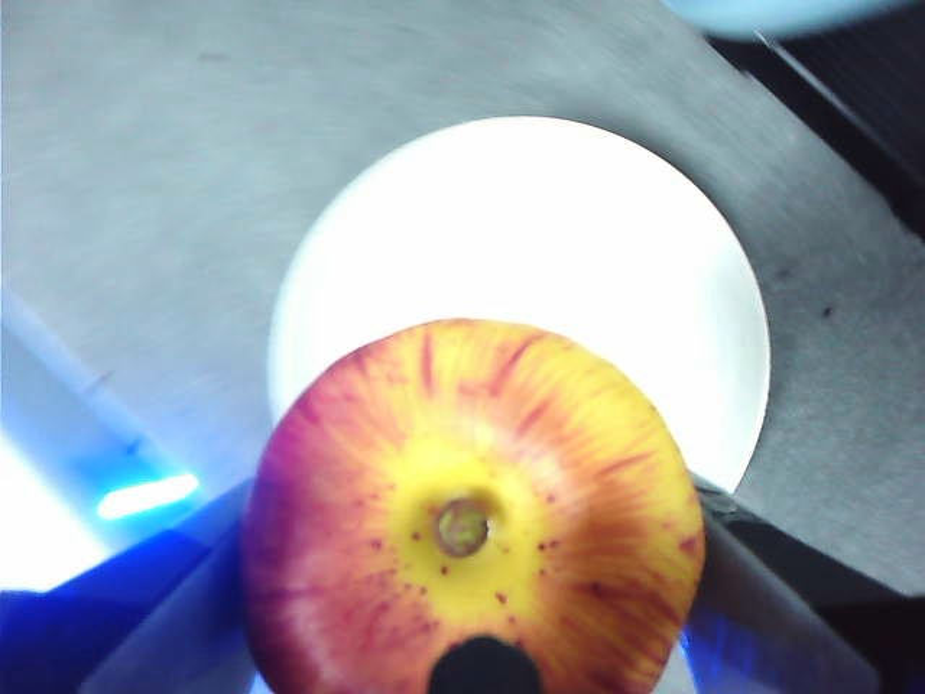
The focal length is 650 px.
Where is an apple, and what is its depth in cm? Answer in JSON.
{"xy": [470, 480], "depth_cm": 8.6}
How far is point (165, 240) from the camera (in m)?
0.309
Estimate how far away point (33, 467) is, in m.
0.316
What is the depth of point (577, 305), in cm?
28.8
